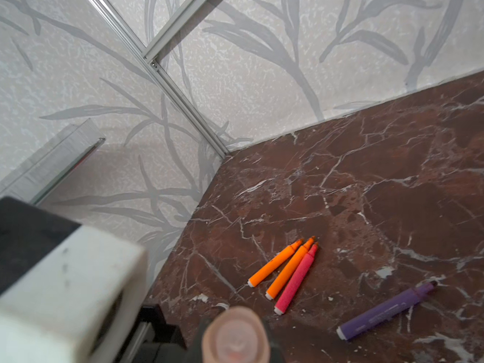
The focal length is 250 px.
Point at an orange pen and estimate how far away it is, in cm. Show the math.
Position in the image: (289, 250)
Endpoints: (248, 285), (302, 239)
Size in pixels = sqrt((302 - 248)**2 + (285 - 239)**2) = 71 px
Actual size ~ 12.1 cm
Distance from the camera = focal length * actual size / size in pixels = 250 * 12.1 / 71 = 42.6 cm
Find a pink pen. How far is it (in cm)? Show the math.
Position in the image: (287, 297)
Endpoints: (277, 313), (317, 243)
Size in pixels = sqrt((317 - 277)**2 + (313 - 243)**2) = 81 px
Actual size ~ 12.2 cm
Distance from the camera = focal length * actual size / size in pixels = 250 * 12.2 / 81 = 37.7 cm
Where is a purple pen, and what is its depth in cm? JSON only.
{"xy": [408, 297], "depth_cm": 27.9}
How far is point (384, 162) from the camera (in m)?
0.433
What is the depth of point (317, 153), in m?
0.568
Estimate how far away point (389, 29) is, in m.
0.474
